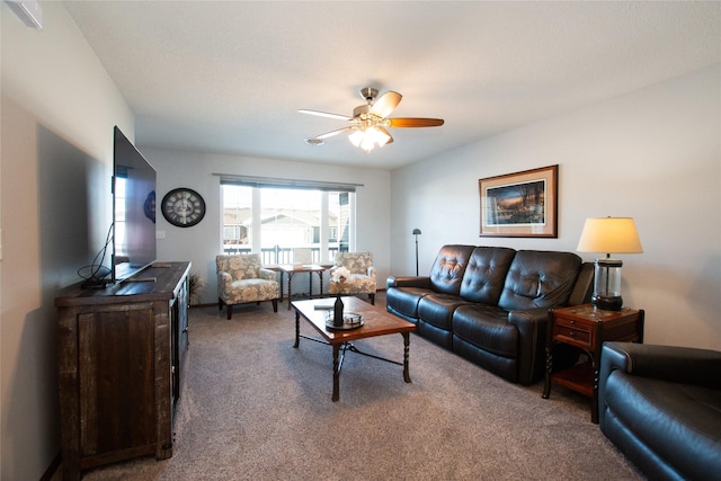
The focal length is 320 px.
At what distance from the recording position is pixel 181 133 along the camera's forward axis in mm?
3846

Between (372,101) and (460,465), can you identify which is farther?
(372,101)

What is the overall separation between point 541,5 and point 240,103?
7.91 ft

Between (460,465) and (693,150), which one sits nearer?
(460,465)

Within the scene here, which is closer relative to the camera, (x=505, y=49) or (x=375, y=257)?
(x=505, y=49)

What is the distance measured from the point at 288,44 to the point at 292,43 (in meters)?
0.03

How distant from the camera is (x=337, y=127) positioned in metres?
3.60

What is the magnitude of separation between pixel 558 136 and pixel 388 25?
2361 millimetres

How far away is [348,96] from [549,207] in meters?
2.35

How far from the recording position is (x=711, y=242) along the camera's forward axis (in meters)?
2.24

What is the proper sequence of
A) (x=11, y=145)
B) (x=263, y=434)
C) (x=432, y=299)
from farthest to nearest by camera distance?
1. (x=432, y=299)
2. (x=263, y=434)
3. (x=11, y=145)

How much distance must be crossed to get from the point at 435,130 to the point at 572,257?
6.47 feet

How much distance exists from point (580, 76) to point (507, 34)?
939 millimetres

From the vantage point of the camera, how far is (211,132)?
380 centimetres

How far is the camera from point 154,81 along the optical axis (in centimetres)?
250

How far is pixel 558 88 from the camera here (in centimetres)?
260

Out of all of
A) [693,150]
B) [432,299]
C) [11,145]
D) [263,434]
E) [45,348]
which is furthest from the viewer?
[432,299]

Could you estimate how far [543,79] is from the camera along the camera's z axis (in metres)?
2.45

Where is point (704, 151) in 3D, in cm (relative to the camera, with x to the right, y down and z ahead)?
(248, -64, 228)

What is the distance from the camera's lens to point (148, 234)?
2533mm

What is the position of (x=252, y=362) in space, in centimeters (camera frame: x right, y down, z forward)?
(-99, 111, 289)

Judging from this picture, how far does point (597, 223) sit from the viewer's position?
2277 millimetres

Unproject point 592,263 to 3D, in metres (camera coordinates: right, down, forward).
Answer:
(2.04, 0.20, 2.78)
